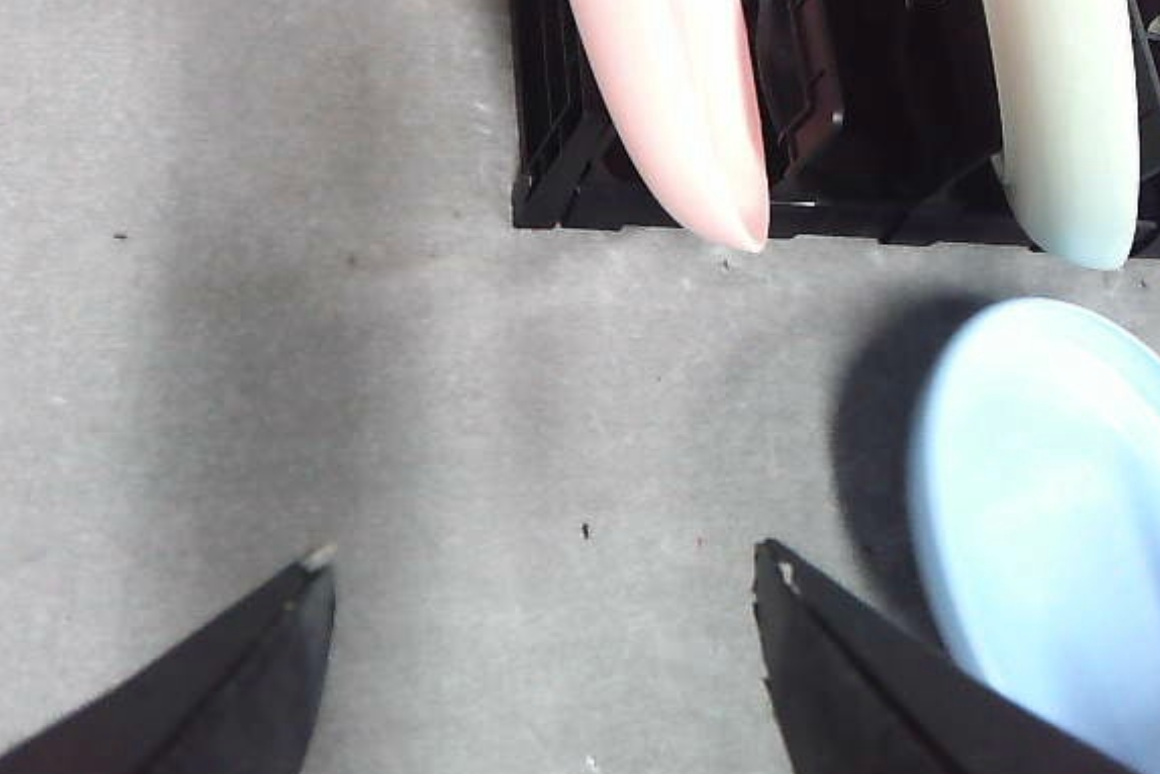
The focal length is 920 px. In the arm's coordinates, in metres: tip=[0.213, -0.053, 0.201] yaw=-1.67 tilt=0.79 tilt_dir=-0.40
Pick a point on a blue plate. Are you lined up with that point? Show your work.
Blue plate: at (1047, 492)
Going straight down, the gripper lands at: (391, 661)
Error right in the image ≈ 0.258 m
Error up in the image ≈ 0.066 m
Image right, in the arm's axes = (cos(yaw), sin(yaw)) = (cos(-1.67), sin(-1.67)) = (-0.099, -0.995)
Image up, in the arm's axes = (-sin(yaw), cos(yaw)) = (0.995, -0.099)
Move = error right × image right + error up × image up = 0.258 × (-0.099, -0.995) + 0.066 × (0.995, -0.099) = (0.040, -0.263) m
Target = tip + move = (0.213, -0.053) + (0.040, -0.263) = (0.253, -0.316) m
Length of the move = √(0.040² + (-0.263)²) = 0.266 m
Lined up (within 0.02 m)? 0.266 ≥ 0.02, so no
